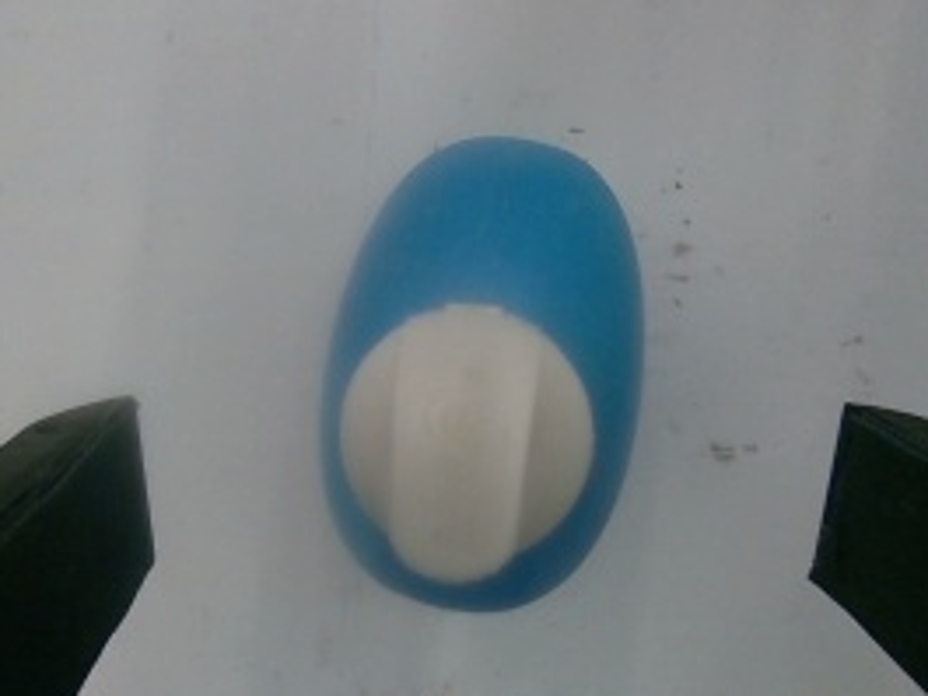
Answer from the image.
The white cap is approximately 31 millimetres in width.
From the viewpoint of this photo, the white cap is 88 millimetres away.
